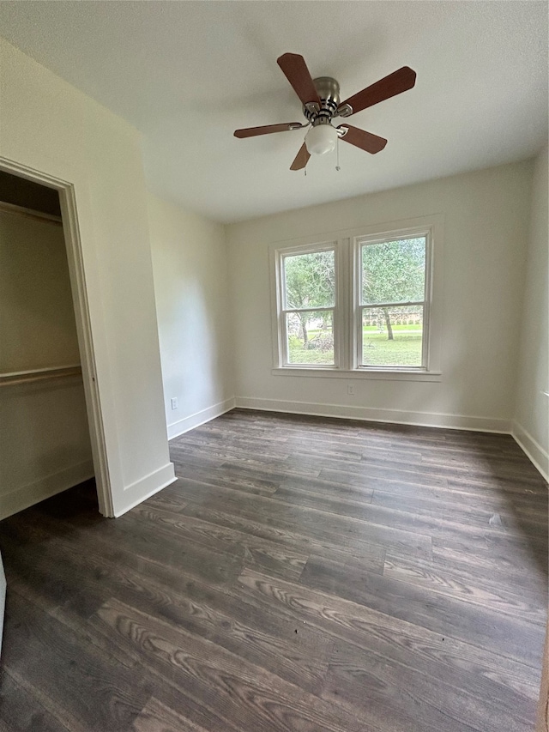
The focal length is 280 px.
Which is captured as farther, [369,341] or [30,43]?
[369,341]

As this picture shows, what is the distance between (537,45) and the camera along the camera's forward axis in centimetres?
148

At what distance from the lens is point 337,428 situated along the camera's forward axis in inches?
131

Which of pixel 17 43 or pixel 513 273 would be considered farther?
pixel 513 273

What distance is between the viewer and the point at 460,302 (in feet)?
9.81

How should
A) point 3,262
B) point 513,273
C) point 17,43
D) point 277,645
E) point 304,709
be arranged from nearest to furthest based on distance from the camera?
point 304,709 → point 277,645 → point 17,43 → point 3,262 → point 513,273

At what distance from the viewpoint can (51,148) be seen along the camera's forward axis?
5.10 ft

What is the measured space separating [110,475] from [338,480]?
1.65 metres

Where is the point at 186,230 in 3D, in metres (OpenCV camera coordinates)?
(-1.06, -1.63, 3.40)

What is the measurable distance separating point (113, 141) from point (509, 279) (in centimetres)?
357

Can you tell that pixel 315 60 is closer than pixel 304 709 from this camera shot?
No

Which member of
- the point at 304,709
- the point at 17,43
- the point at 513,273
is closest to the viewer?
the point at 304,709

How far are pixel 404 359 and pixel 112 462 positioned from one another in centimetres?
308

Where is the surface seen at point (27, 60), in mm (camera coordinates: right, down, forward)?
(-1276, -1575, 1459)

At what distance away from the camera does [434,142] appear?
228 centimetres

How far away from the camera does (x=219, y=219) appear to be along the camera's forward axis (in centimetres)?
380

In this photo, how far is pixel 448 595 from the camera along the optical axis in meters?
1.29

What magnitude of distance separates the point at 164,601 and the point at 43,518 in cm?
126

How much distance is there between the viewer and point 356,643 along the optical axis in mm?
1114

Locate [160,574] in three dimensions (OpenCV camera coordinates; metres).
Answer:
(-0.58, 1.07, 1.46)

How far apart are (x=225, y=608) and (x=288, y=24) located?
8.98ft

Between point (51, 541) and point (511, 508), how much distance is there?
290cm

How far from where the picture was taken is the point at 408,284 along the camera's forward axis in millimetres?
3207
